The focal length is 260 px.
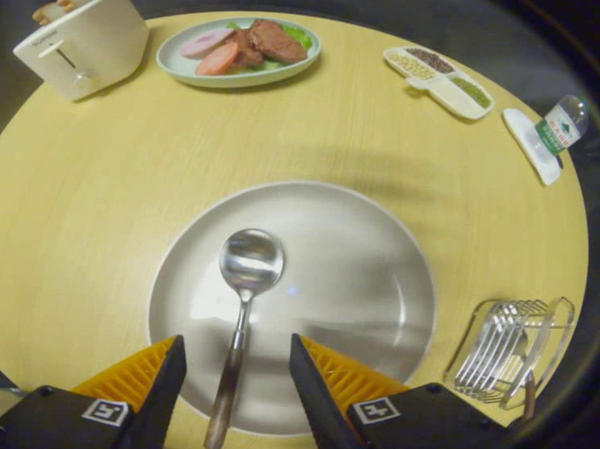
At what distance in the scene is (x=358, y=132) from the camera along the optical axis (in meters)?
0.249

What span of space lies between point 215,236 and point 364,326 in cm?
13.6

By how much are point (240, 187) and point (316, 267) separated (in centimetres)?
9.8

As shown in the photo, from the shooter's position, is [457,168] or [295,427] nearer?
[295,427]

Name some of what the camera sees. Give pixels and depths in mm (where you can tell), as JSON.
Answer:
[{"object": "metal spoon", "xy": [246, 293], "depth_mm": 178}, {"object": "round wooden table", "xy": [84, 209], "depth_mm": 198}, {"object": "wire cutlery holder", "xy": [509, 350]}, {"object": "divided white dish", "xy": [438, 81]}, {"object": "pale round plate", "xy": [359, 265], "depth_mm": 195}, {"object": "cream toaster", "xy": [84, 43]}]

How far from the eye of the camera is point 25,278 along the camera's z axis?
0.166 metres

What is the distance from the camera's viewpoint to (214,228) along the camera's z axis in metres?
0.180

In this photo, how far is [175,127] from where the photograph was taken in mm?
235

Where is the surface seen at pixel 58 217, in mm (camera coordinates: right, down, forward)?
(-249, -15, 192)

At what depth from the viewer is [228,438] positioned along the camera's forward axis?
0.150 m

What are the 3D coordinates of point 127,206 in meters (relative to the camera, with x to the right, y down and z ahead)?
(-0.154, -0.022, 0.203)

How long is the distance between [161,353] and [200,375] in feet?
0.249

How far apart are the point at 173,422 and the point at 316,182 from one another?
0.860 ft

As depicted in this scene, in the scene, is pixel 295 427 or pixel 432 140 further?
pixel 432 140

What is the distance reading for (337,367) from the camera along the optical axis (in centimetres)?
10.5

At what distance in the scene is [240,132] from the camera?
0.236 m

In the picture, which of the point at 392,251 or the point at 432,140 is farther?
the point at 432,140

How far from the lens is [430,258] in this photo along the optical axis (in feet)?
0.697
